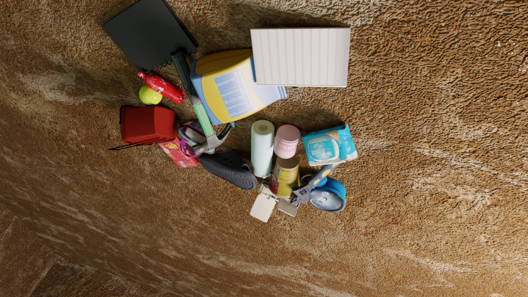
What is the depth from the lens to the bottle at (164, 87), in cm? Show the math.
Opposite edges: (138, 72), (183, 99)
Physical size across the view ≈ 15.0 cm
Size in the image = √((183 - 138)² + (99 - 72)²) = 52 px
Focal length ≈ 380 px
Distance from the camera = focal length · physical size / size in the image = 380 · 15.0 / 52 = 109.6 cm
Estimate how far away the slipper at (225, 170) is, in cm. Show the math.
Opposite edges: (199, 156), (257, 185)
Physical size across the view ≈ 21.2 cm
Size in the image = √((257 - 199)² + (185 - 156)²) = 65 px
Distance from the camera = focal length · physical size / size in the image = 380 · 21.2 / 65 = 123.9 cm
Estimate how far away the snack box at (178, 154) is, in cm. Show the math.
Opposite edges: (158, 143), (197, 165)
Physical size across the view ≈ 15.8 cm
Size in the image = √((197 - 158)² + (165 - 143)²) = 45 px
Distance from the camera = focal length · physical size / size in the image = 380 · 15.8 / 45 = 133.4 cm
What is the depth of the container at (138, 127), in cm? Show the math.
Opposite edges: (109, 149), (174, 112)
Physical size across the view ≈ 23.3 cm
Size in the image = √((174 - 109)² + (149 - 112)²) = 75 px
Distance from the camera = focal length · physical size / size in the image = 380 · 23.3 / 75 = 118.1 cm
